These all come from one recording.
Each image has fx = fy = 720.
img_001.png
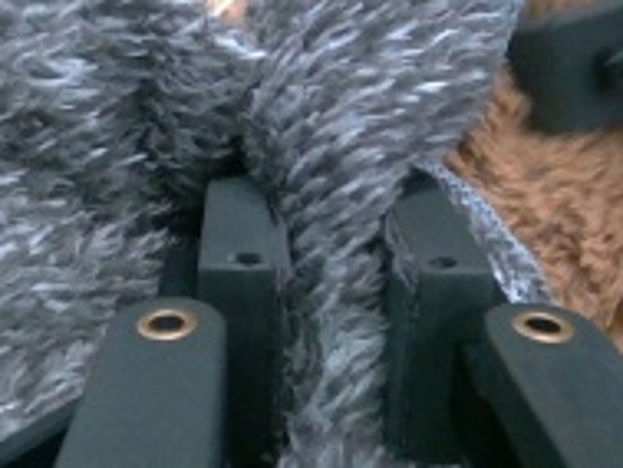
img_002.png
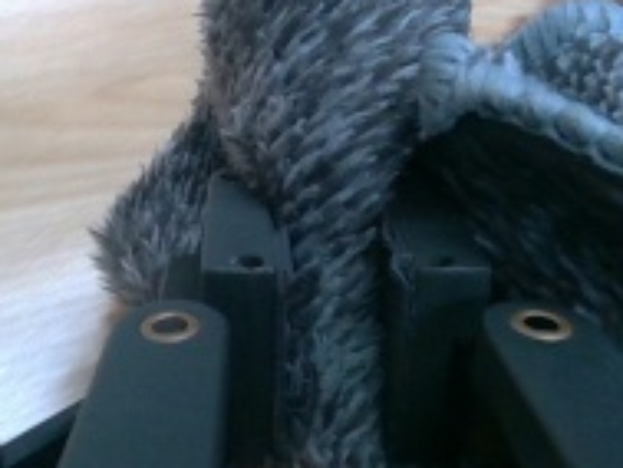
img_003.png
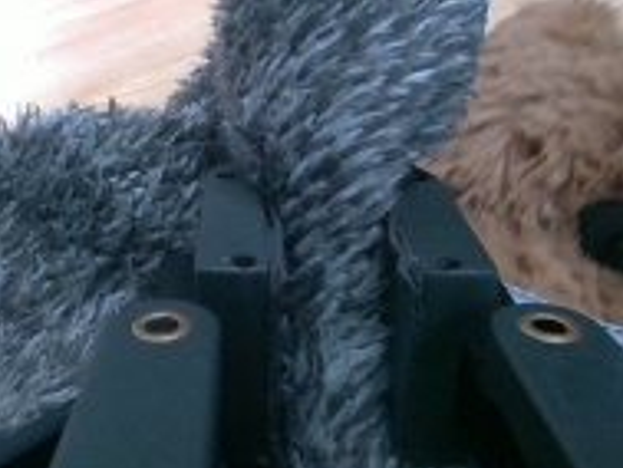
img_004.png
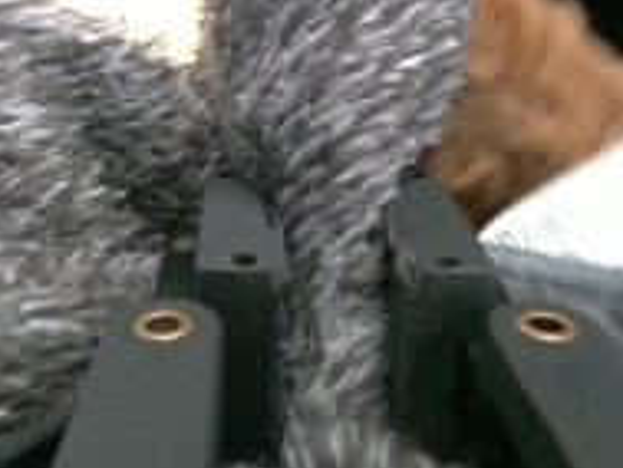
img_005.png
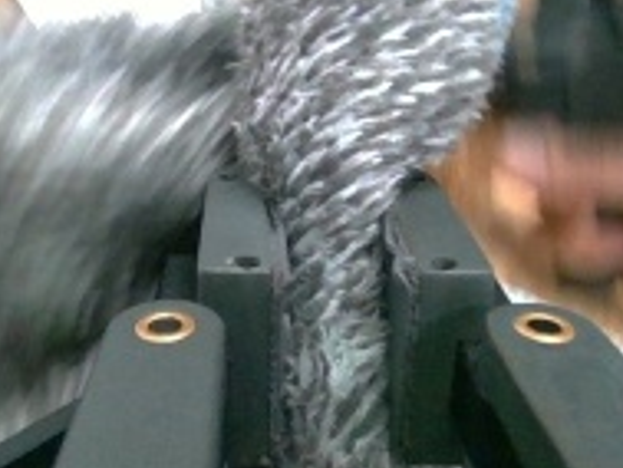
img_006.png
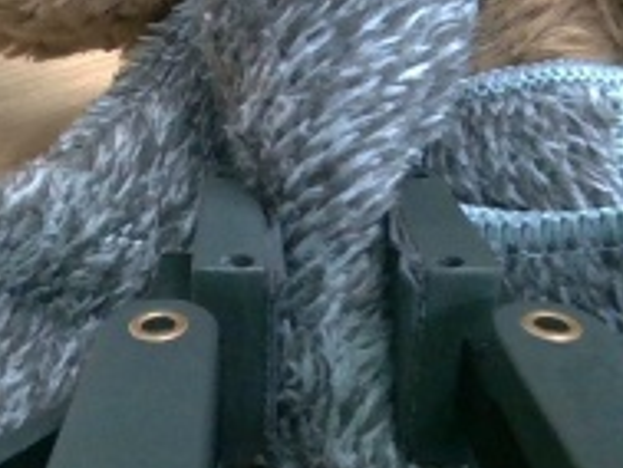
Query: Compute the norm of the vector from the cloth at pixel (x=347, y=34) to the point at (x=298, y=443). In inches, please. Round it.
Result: 2 inches.
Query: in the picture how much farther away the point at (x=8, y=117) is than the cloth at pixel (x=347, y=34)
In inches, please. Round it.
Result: 3 inches.
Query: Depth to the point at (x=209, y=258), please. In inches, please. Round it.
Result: 3 inches.
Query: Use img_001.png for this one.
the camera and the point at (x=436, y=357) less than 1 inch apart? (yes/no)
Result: No.
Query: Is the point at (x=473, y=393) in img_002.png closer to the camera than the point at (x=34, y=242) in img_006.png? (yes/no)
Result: Yes.
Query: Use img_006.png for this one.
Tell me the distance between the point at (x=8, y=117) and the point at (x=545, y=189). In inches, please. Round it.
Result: 5 inches.
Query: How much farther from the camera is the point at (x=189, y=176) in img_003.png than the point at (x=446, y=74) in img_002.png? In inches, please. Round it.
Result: 1 inch.
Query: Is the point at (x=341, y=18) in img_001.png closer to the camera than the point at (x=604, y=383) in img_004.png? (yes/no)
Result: No.
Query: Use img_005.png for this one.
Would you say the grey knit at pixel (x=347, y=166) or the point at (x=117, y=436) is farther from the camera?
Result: The grey knit at pixel (x=347, y=166).
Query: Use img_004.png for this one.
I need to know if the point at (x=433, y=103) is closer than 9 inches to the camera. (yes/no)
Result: Yes.
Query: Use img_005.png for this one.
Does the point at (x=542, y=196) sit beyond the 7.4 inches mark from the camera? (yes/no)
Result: Yes.
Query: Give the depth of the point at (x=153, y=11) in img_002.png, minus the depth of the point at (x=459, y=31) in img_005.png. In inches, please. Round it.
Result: 5 inches.
